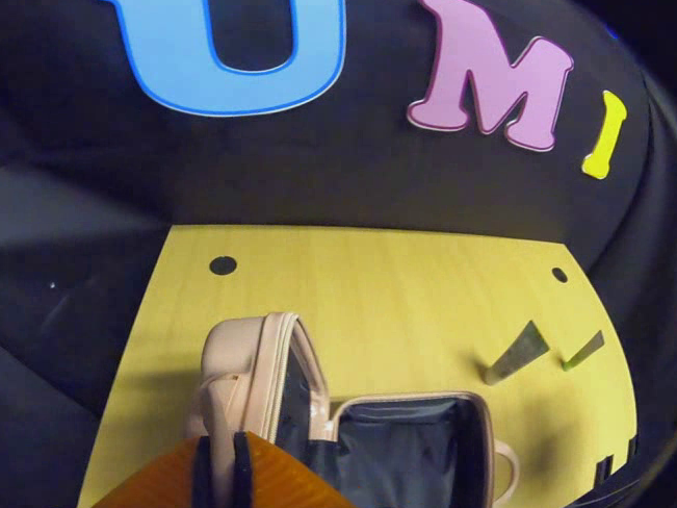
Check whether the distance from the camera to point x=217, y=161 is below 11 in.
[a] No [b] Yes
a
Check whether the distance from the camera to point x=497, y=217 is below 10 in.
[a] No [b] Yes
a
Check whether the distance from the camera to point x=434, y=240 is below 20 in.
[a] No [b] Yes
a
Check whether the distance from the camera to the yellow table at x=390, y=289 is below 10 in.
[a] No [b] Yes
a
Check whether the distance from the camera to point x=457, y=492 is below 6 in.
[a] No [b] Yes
a
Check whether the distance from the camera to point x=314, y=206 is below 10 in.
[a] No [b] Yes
a
